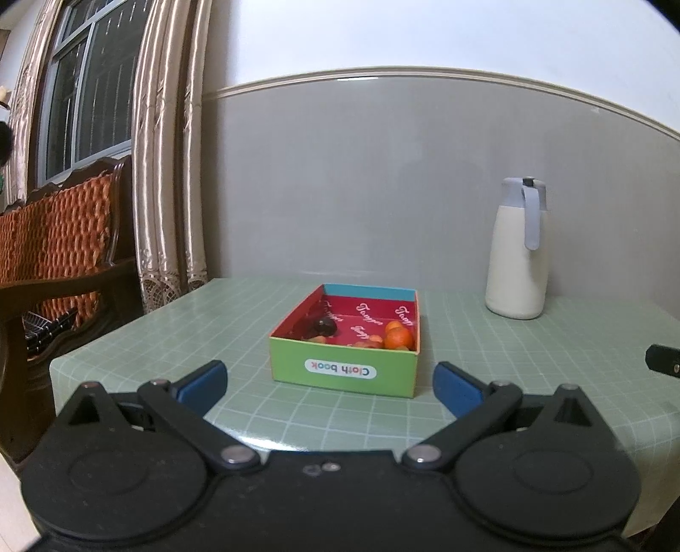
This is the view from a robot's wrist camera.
### Quick one: depth of the surface at (528, 378) (cm)? Roughly is fine.
33 centimetres

### Is the camera closer to the box located at (344, 373) than to the surface at (593, 337)?
Yes

### Where along the depth axis is the surface at (579, 176), counting from the camera (cm)? Roughly is fine.
58 centimetres

### depth from camera for the surface at (352, 145)
Use cm. Roughly is fine.
71 centimetres

### Next, the distance between the surface at (557, 99) and the surface at (295, 235). Use cm. Roughly is fine.
79 centimetres

### Could you estimate how far the surface at (557, 99) is from the camera (cm)? Roughly is fine.
54 centimetres

